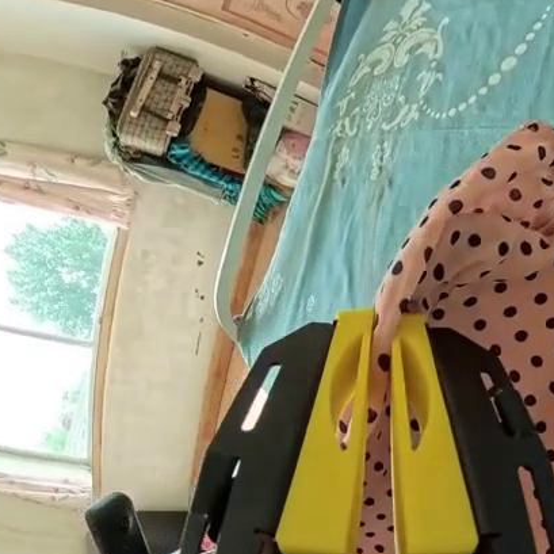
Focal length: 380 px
How far off is point x=201, y=180 from whoever took this picture?
Answer:
217 centimeters
How far off is point x=183, y=164 from whoever took this picture?
Answer:
205 centimeters
How far off is point x=240, y=68 from whoever took this picture?
Answer:
176 centimeters
